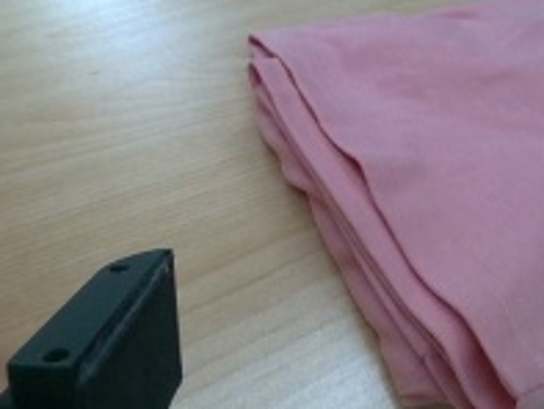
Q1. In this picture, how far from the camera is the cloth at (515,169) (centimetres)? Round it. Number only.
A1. 20

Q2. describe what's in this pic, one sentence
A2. A folded pink cloth lies on a light wooden surface, with a black gripper finger at the lower left.

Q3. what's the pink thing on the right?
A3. a folded piece of fabric

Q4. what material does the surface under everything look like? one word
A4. Wood

